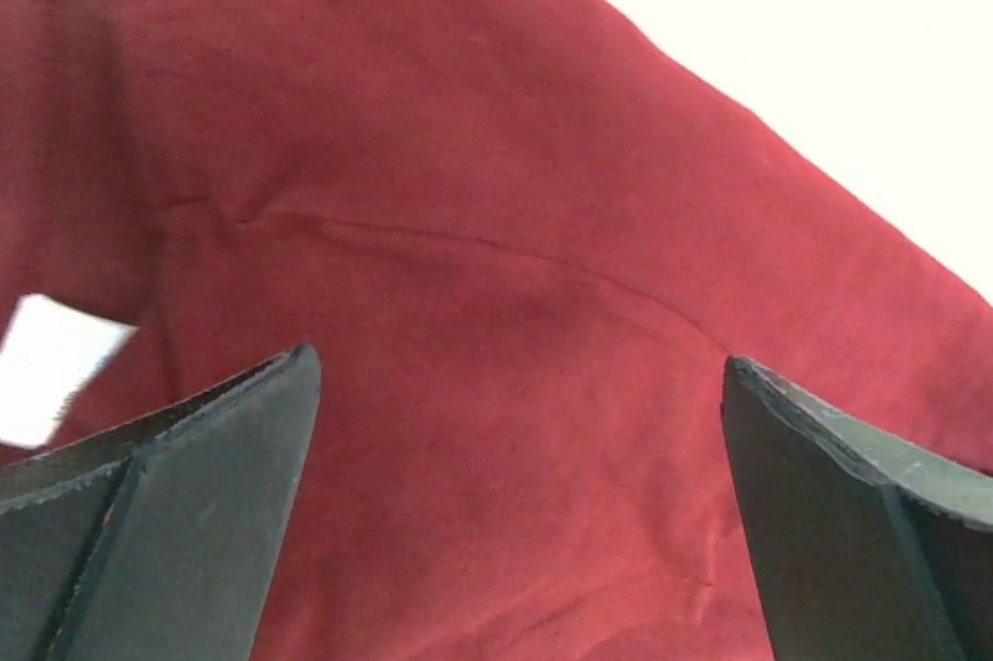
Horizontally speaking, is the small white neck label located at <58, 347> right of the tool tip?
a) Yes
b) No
b
